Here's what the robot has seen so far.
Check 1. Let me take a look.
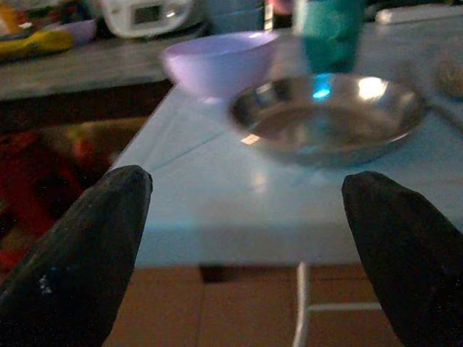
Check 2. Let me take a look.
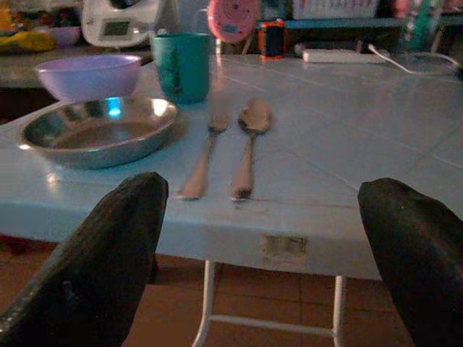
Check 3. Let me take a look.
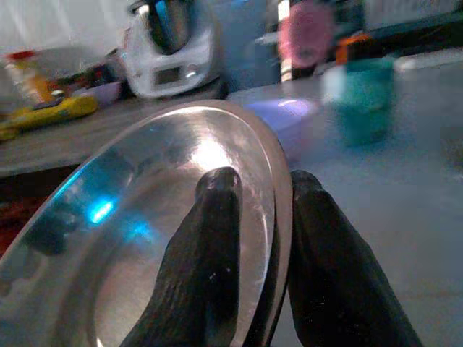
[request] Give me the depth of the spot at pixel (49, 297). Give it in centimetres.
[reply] 15.9
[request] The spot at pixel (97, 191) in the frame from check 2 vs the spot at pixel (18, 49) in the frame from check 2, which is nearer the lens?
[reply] spot at pixel (97, 191) in the frame from check 2
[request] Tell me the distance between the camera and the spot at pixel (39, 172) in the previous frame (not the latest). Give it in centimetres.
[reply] 26.8
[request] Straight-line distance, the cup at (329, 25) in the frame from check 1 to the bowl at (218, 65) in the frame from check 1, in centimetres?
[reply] 13.1
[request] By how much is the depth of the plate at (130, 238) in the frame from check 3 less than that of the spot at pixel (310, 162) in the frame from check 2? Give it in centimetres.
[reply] 9.4
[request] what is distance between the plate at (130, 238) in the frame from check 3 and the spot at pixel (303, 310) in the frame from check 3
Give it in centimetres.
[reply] 13.4
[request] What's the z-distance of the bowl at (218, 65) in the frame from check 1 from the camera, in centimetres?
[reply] 30.7
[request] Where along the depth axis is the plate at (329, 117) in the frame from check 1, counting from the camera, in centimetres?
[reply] 28.1
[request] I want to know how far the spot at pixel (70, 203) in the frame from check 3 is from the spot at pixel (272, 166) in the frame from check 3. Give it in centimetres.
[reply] 14.2
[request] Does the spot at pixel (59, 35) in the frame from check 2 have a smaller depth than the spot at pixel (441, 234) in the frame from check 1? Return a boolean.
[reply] false
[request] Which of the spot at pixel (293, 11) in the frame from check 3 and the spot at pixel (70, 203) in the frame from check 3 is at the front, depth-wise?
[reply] spot at pixel (70, 203) in the frame from check 3
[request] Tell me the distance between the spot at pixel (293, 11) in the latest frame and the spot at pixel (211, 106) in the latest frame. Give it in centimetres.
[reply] 69.6
